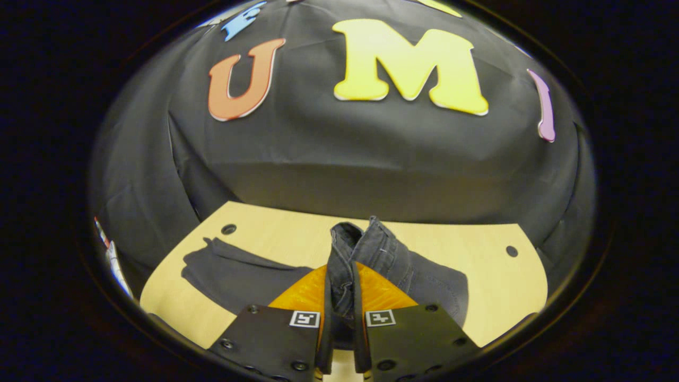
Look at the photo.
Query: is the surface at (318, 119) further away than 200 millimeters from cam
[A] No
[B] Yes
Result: B
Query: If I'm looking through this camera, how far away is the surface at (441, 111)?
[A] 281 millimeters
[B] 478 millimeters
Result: A
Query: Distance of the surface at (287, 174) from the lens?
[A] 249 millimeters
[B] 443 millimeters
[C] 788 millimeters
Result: B
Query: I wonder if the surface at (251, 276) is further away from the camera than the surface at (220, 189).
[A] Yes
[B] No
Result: B
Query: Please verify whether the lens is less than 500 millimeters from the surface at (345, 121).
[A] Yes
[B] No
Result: A
